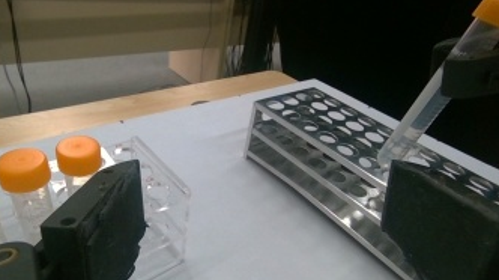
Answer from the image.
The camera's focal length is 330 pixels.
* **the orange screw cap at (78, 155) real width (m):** 0.020
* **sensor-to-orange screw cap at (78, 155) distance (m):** 0.155
